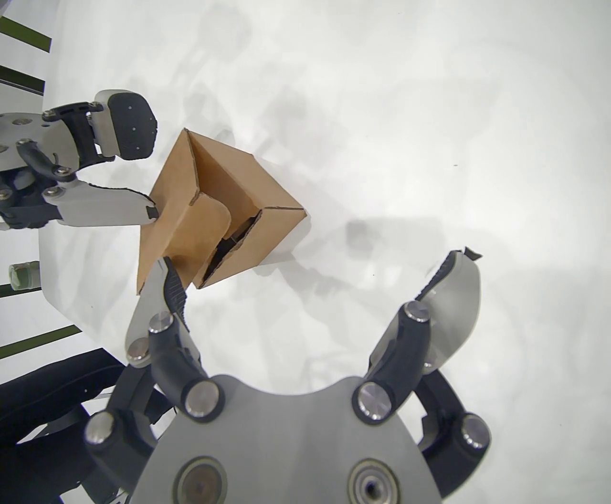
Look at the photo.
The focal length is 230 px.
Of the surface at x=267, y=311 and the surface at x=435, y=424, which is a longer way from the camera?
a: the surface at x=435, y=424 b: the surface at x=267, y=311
b
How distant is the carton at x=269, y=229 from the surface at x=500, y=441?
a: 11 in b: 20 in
a
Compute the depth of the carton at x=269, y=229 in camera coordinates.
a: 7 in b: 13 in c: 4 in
a
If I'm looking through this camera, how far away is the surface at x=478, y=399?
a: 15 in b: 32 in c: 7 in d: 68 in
c
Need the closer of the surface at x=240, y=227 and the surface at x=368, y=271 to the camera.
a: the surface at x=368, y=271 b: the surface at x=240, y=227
b
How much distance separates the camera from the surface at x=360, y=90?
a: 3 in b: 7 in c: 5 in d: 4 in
b
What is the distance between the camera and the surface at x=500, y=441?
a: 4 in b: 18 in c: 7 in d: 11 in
c
